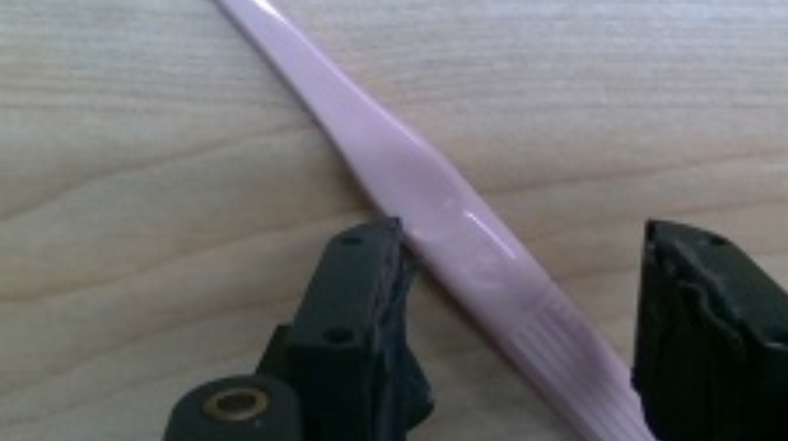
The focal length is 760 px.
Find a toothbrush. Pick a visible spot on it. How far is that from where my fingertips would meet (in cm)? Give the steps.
Where the fingertips would meet: at (516, 286), depth ≈ 11.2 cm
Toothbrush: at (467, 246), depth ≈ 11.1 cm
Forward = object depth − fingertip depth = 11.1 − 11.2 = -0.1 cm
Right of the fingertips ≈ -0.7 cm
Down from the fingertips ≈ -0.6 cm
Total distance = √(forward² + right² + down²) = √((-0.1)² + (-0.7)² + (-0.6)²) = 0.9 cm
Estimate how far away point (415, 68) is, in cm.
10.9
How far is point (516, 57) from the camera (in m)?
0.111
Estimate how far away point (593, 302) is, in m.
0.119
